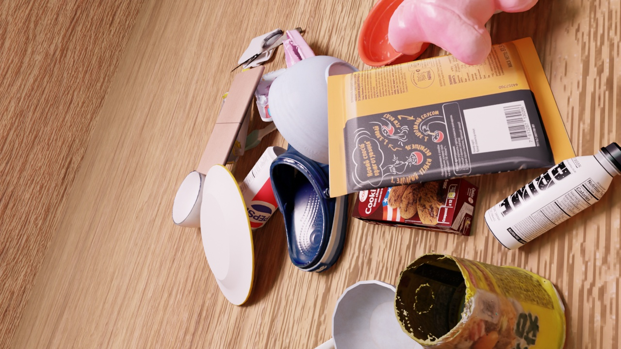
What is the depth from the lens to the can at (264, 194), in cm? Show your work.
Edges: (267, 147), (255, 229)
Physical size across the view ≈ 13.2 cm
Size in pixels = √((267 − 255)² + (229 − 147)²) = 83 px
Focal length ≈ 450 px
Distance = focal length × physical size ÷ size in pixels = 450 × 13.2 ÷ 83 = 71.6 cm
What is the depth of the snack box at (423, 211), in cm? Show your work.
Edges: (357, 193), (475, 208)
Physical size across the view ≈ 13.2 cm
Size in pixels = √((475 − 357)² + (208 − 193)²) = 119 px
Distance = focal length × physical size ÷ size in pixels = 450 × 13.2 ÷ 119 = 49.9 cm
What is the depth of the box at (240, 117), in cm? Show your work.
Edges: (245, 70), (223, 164)
Physical size across the view ≈ 19.5 cm
Size in pixels = √((245 − 223)² + (164 − 70)²) = 97 px
Distance = focal length × physical size ÷ size in pixels = 450 × 19.5 ÷ 97 = 90.5 cm
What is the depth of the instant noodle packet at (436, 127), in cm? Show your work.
Edges: (328, 150), (557, 106)
Physical size across the view ≈ 23.7 cm
Size in pixels = √((557 − 328)² + (150 − 106)²) = 233 px
Distance = focal length × physical size ÷ size in pixels = 450 × 23.7 ÷ 233 = 45.8 cm
